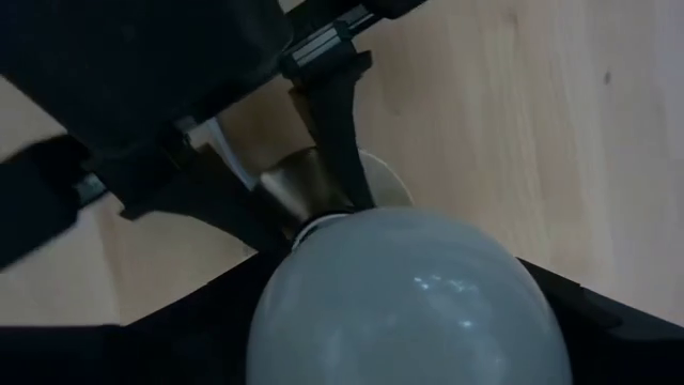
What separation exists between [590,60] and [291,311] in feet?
0.781

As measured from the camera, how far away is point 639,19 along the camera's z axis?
21.1 cm

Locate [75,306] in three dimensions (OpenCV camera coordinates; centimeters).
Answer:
(-15.3, 6.4, 19.6)

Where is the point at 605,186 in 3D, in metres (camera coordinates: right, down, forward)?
(0.164, -0.005, 0.216)

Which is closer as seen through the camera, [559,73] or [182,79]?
[182,79]

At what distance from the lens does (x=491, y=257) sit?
0.245 feet

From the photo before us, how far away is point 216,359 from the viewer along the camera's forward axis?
64 millimetres

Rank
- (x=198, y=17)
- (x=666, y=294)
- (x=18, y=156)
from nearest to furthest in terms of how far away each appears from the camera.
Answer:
(x=198, y=17), (x=18, y=156), (x=666, y=294)

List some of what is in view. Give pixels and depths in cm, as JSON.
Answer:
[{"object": "white frosted lightbulb", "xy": [400, 299], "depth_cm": 6.6}]

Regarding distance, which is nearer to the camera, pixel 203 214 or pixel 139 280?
pixel 203 214

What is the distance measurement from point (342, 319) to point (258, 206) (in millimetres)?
107

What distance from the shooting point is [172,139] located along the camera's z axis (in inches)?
5.01

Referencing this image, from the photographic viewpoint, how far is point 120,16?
2.20 inches

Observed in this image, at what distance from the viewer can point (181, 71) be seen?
6.2 centimetres

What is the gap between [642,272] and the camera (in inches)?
8.73

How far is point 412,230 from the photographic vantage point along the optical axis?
0.075 m

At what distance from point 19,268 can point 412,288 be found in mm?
233

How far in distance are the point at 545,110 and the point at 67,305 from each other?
0.993 ft
